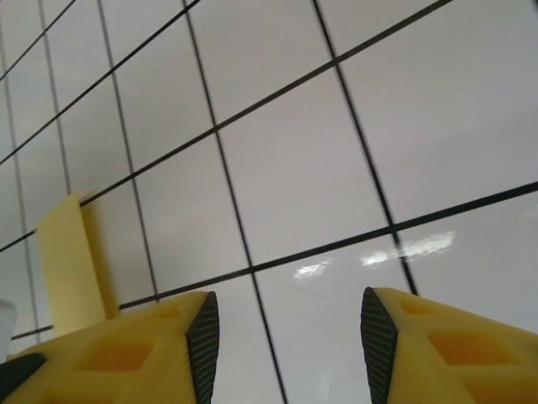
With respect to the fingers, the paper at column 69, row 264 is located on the left.
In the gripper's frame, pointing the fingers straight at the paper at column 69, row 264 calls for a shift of 20.5 centimetres left and 19.0 centimetres down.
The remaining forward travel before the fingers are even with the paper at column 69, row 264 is 23.3 centimetres.
